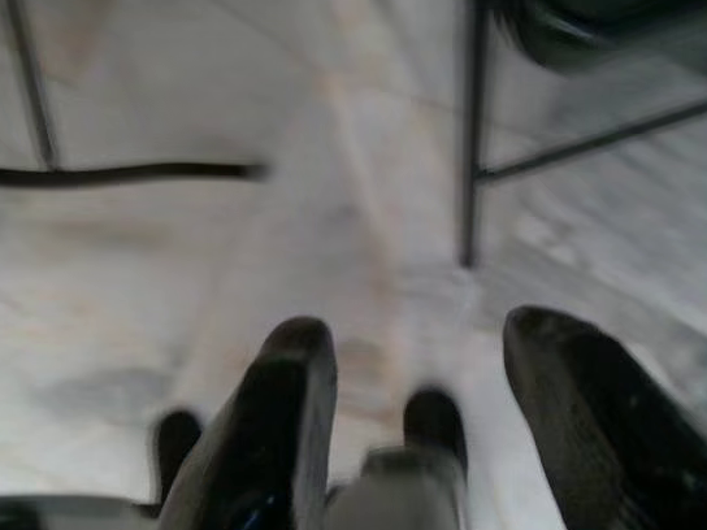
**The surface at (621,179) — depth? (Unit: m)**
~0.641 m

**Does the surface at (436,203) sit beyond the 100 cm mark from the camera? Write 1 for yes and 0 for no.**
0

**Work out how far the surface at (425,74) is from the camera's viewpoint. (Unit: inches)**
~27.2 in

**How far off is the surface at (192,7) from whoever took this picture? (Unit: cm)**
~87.4 cm

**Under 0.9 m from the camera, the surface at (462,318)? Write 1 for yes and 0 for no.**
1

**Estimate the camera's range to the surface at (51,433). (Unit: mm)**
~693 mm

